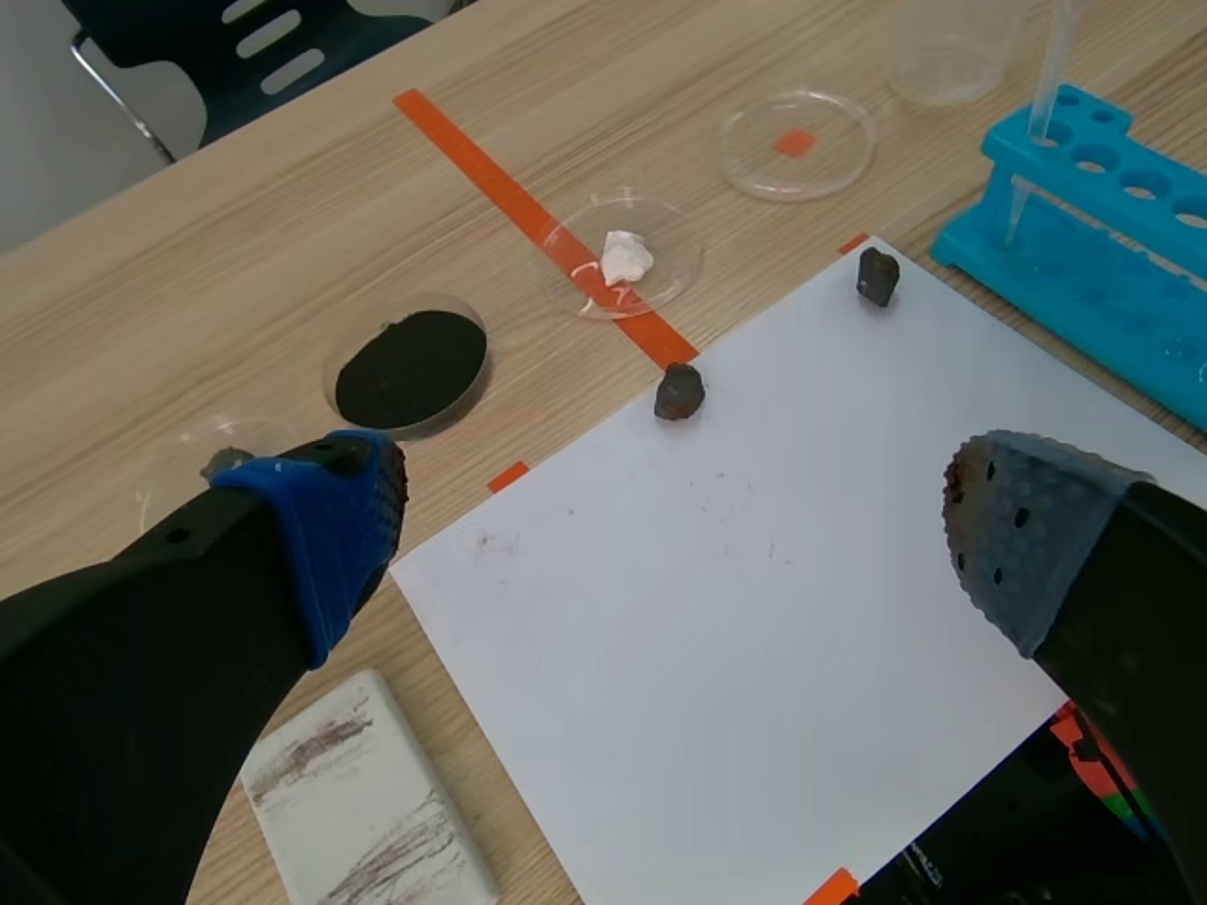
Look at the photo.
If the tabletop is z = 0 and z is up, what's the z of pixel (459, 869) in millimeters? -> 16 millimetres.
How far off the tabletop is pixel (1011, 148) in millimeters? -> 71 millimetres.
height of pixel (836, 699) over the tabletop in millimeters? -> 0 millimetres.
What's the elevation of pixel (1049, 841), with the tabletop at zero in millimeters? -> 0 millimetres.
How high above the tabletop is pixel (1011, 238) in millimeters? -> 17 millimetres.
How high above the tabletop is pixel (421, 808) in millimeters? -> 15 millimetres.
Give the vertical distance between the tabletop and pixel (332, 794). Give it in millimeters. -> 15 millimetres.
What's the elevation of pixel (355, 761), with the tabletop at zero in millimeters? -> 15 millimetres.
